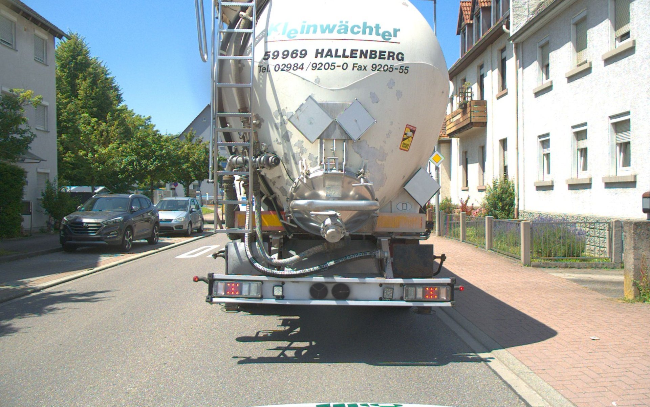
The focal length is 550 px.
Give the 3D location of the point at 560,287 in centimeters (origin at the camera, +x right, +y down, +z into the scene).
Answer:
(379, 138, 902)

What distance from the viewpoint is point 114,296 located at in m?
9.00

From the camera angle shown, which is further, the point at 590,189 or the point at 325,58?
the point at 590,189

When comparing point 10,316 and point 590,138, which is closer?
point 10,316

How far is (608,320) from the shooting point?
6.56m

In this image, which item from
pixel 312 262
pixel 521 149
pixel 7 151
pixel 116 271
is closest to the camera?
pixel 312 262

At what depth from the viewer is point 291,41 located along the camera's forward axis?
524 cm

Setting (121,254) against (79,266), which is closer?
(79,266)

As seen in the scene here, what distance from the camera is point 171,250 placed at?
58.4ft

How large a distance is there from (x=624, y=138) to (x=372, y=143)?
10711mm

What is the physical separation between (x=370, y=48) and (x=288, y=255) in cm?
213

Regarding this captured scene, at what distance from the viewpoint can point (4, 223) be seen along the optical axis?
18062mm

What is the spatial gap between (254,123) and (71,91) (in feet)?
139

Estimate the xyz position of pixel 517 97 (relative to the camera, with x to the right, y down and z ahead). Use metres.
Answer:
(6.77, -3.56, 19.83)

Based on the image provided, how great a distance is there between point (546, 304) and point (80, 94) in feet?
135

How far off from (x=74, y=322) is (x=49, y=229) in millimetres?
18766

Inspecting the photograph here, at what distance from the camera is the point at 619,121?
13.6 metres

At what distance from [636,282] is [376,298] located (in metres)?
4.54

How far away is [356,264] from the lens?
225 inches

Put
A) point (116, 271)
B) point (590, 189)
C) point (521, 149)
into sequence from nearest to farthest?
1. point (116, 271)
2. point (590, 189)
3. point (521, 149)

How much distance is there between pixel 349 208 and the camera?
4867 millimetres

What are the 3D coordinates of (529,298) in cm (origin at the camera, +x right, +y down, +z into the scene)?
(298, 140, 818)

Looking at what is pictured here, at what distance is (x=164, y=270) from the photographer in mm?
12488
